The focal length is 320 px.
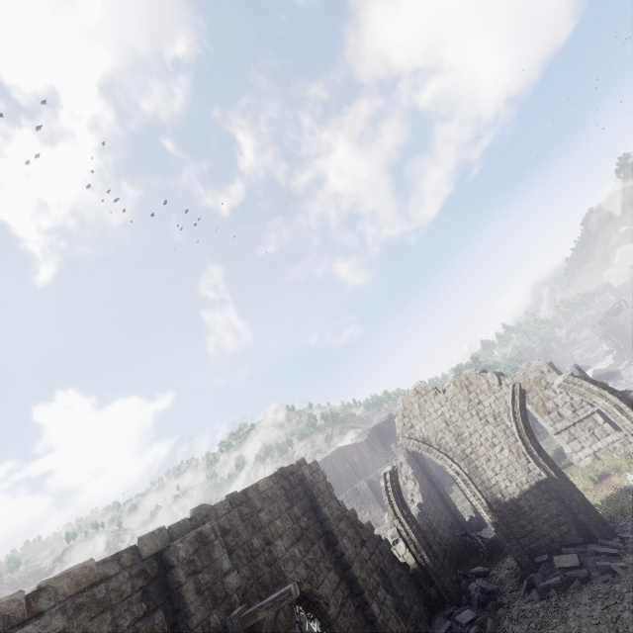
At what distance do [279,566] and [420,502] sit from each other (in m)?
12.8

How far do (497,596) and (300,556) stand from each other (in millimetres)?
8462

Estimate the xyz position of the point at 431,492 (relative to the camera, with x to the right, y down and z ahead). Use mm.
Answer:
(7566, 11527, 20781)

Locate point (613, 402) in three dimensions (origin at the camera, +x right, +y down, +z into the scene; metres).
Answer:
(10.40, 2.99, 11.08)

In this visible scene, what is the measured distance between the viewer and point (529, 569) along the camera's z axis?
11.4m

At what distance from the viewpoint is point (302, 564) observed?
354 inches

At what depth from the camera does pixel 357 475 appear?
55719 millimetres

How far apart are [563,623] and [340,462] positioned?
170ft

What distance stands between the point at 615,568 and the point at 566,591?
5.29 ft

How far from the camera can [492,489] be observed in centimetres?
1237

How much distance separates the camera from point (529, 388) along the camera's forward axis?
2094cm

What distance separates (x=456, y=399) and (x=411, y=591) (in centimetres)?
745

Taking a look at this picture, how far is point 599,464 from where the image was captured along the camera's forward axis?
17078 millimetres

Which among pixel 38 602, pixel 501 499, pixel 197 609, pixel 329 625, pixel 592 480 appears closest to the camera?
pixel 38 602

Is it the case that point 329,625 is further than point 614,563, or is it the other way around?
point 614,563

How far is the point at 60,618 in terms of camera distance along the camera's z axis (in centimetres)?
486

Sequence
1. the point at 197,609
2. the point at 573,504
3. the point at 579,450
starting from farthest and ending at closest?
1. the point at 579,450
2. the point at 573,504
3. the point at 197,609

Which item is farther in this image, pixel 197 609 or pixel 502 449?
pixel 502 449

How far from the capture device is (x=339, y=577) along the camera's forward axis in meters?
9.75

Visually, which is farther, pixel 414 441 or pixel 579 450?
pixel 579 450

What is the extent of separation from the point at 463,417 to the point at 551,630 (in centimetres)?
631

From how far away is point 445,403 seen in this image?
13.6 m

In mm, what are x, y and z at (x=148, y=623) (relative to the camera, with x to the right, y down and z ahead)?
(-2986, 5469, 5637)
